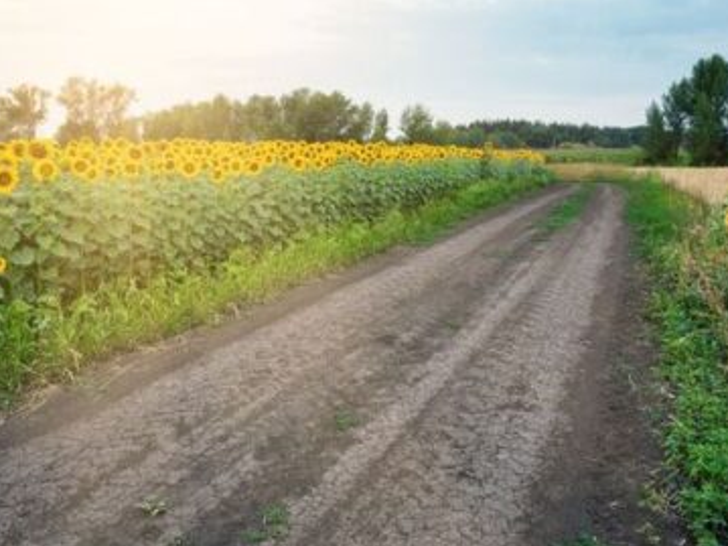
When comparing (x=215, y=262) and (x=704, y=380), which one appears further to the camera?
(x=215, y=262)

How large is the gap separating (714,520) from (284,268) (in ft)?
21.2

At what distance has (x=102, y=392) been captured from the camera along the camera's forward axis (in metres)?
4.99

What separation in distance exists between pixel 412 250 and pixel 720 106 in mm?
82513

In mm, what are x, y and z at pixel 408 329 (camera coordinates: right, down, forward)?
(488, 623, 6855)

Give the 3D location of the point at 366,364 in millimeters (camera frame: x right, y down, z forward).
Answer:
(18, 845, 5787)

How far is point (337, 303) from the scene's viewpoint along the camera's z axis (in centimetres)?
794

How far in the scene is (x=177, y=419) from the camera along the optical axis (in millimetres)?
4546

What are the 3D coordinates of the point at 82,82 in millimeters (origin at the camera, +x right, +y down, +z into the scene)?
(-29391, -19867, 64946)

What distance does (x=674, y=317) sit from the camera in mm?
7257

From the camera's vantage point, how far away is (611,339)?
22.2ft

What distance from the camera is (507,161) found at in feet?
112

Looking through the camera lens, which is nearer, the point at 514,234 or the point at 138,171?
the point at 138,171

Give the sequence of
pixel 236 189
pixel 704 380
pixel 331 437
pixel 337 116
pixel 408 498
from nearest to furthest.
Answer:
1. pixel 408 498
2. pixel 331 437
3. pixel 704 380
4. pixel 236 189
5. pixel 337 116

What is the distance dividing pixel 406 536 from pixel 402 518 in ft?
0.52

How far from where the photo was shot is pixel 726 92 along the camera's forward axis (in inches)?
3113

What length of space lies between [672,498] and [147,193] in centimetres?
654

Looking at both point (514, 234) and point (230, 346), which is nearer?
point (230, 346)

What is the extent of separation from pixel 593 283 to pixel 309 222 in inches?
199

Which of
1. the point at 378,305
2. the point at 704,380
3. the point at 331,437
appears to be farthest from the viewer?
the point at 378,305

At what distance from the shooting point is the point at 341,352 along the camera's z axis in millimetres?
6106

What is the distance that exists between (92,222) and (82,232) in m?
0.24

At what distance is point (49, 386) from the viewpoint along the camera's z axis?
5075 millimetres
